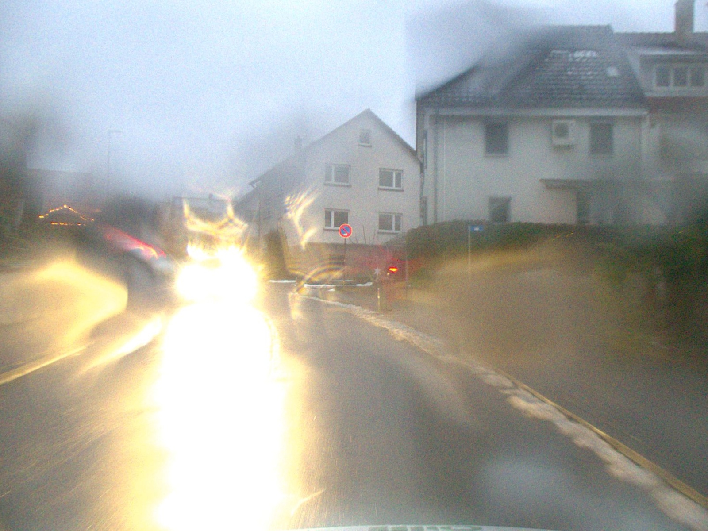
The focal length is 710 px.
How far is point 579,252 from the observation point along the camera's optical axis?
20.8 meters

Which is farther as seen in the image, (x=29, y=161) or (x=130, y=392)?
(x=29, y=161)

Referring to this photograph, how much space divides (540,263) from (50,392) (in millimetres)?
15103

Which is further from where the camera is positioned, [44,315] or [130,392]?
[44,315]

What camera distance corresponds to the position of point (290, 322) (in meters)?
18.1

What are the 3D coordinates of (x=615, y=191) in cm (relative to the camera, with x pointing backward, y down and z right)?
(-2179, -219, 810)

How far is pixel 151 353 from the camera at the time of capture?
12144mm

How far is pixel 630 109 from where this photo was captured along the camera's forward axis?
25566 millimetres

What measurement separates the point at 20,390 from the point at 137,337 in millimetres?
5902

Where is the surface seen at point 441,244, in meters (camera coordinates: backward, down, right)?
(-21.84, -0.63, 2.70)

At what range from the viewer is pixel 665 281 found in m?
11.6

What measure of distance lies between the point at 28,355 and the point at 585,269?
15.3m

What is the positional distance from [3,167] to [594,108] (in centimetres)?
1931

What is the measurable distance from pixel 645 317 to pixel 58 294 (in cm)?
1405

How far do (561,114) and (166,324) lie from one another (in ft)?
52.7

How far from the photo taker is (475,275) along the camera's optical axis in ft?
68.9

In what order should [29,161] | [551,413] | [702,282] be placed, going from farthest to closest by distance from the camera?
[29,161] → [702,282] → [551,413]

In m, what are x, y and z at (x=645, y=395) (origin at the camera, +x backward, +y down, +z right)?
(-7.52, 1.33, 3.12)

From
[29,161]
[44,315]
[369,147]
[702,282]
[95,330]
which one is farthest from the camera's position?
[369,147]

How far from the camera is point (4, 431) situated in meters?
6.77

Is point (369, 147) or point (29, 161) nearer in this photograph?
point (29, 161)

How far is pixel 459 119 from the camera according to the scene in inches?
1036

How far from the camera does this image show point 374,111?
50067mm
